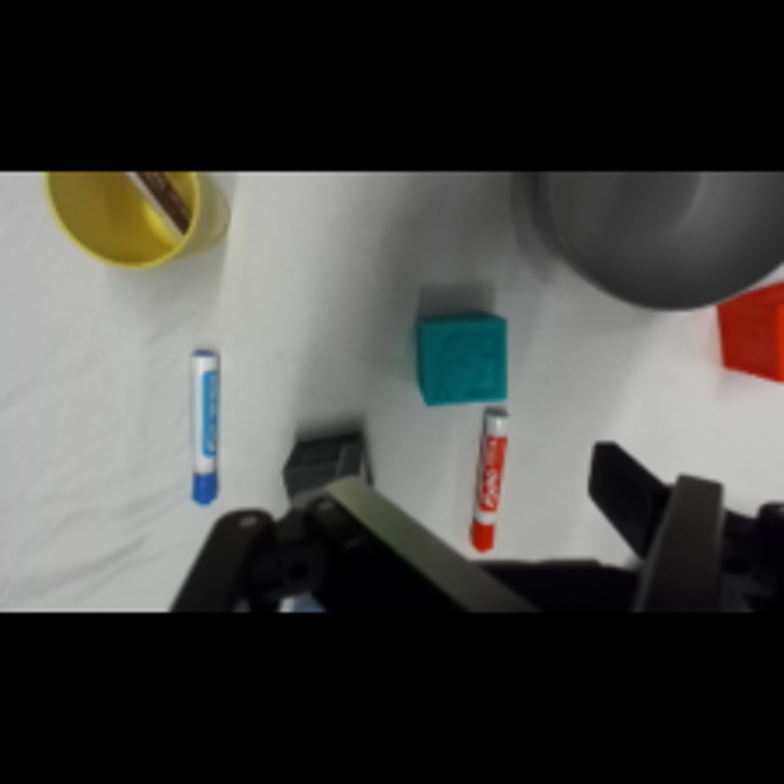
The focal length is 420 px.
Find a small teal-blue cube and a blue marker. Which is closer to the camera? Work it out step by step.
Small teal-blue cube: pixel (460, 358), depth ≈ 28.4 cm
Blue marker: pixel (204, 383), depth ≈ 31.8 cm
Comparison: 28.4 < 31.8
Closer: small teal-blue cube
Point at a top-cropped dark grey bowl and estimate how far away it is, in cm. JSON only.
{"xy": [659, 239], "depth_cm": 31.1}
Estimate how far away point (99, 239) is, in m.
0.25
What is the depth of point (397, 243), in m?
0.31
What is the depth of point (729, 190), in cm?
29.6
